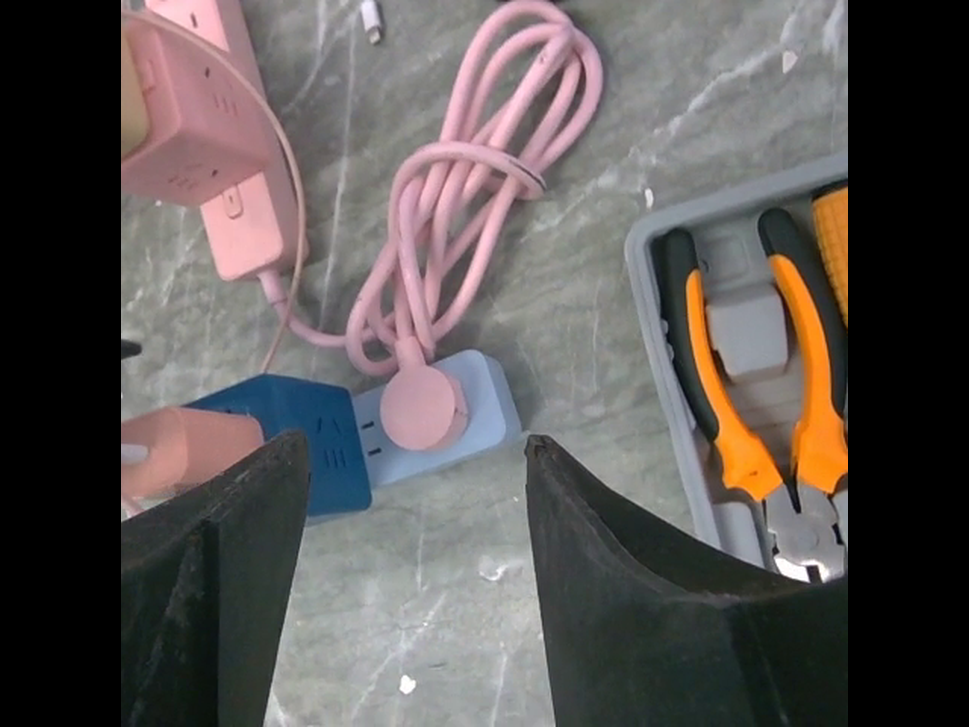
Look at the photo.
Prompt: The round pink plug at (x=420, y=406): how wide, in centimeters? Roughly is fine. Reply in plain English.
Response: Best guess: 4 centimeters.

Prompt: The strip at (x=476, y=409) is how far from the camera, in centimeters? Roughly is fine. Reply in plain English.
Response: The depth is 28 centimeters.

